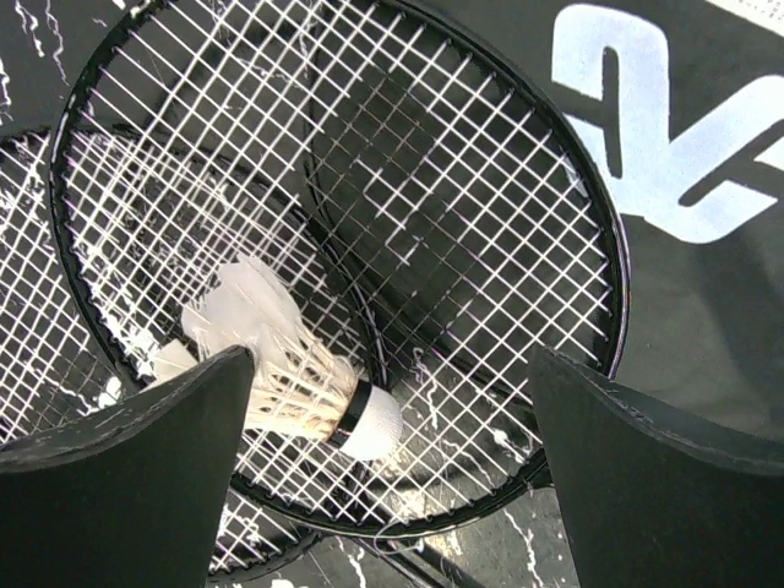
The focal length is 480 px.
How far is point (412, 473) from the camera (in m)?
0.21
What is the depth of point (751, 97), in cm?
17.1
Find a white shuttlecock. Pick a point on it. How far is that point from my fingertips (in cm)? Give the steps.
Where the fingertips would meet: at (391, 361), depth ≈ 14.9 cm
White shuttlecock: at (309, 392), depth ≈ 16.8 cm
Ahead = object depth - fingertip depth = 16.8 - 14.9 = 1.9 cm
Right of the fingertips ≈ -2.9 cm
Down from the fingertips ≈ 1.3 cm
Total distance = sqrt(ahead^2 + right^2 + down^2) = sqrt(1.9^2 + (-2.9)^2 + 1.3^2) = 3.7 cm
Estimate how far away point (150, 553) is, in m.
0.09
